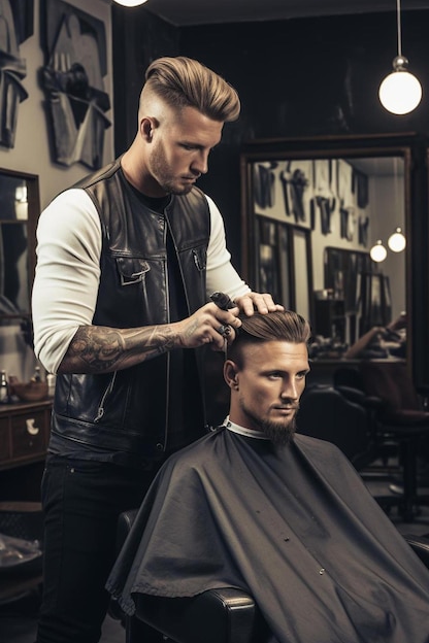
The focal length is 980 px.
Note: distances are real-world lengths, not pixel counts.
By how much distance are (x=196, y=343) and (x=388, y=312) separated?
14.5ft

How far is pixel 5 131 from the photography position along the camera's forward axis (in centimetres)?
440

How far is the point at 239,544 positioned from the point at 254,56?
187 inches

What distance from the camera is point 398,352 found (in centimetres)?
607

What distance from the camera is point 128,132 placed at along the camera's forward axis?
5555 millimetres

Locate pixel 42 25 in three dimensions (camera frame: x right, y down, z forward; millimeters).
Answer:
(-831, -1435, 4719)

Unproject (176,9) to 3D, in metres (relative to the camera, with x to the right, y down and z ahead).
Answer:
(-0.23, -1.88, 5.87)

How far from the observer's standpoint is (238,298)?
1.96 m

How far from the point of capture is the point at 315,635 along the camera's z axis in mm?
1737

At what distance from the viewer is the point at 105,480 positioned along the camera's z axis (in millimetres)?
1880

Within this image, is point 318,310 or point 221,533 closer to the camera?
point 221,533

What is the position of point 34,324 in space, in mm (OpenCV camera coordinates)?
(-340, 5, 1841)

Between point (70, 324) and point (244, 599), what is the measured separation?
0.58 metres

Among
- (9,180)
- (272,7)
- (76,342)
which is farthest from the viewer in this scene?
(272,7)

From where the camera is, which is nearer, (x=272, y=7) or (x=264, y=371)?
(x=264, y=371)

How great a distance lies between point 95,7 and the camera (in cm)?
527

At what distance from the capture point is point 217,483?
2031 millimetres

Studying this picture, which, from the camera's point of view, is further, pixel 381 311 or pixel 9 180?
pixel 381 311

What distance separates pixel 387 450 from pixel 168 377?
3.95 meters

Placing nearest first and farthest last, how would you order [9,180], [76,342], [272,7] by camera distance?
[76,342], [9,180], [272,7]

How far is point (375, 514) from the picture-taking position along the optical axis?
2.12 m

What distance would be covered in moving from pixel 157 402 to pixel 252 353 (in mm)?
263

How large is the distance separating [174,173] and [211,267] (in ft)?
1.19
